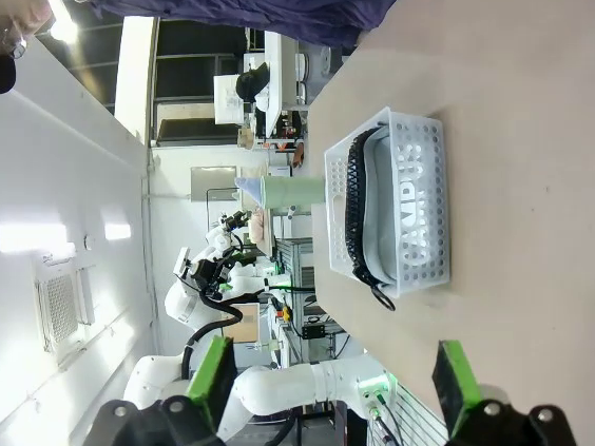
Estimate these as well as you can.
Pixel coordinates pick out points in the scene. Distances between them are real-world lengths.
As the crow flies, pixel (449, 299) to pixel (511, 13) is 0.3 metres.
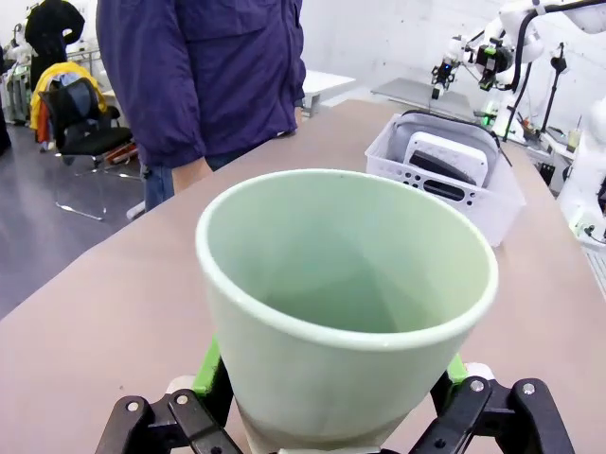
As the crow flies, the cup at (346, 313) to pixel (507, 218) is 0.3 metres.
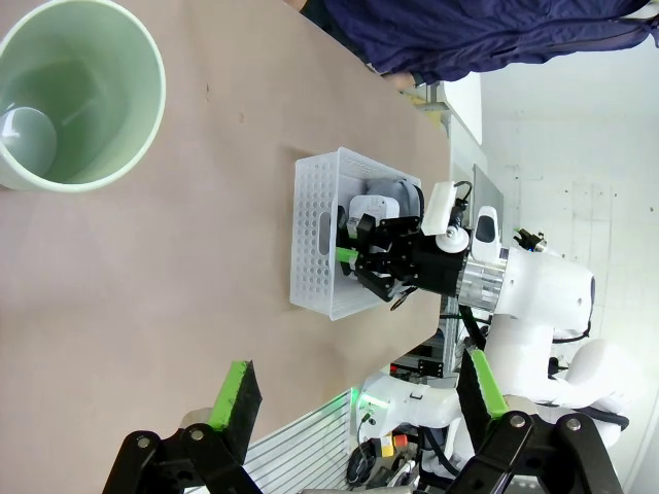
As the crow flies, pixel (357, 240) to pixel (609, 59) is 3.6 metres.
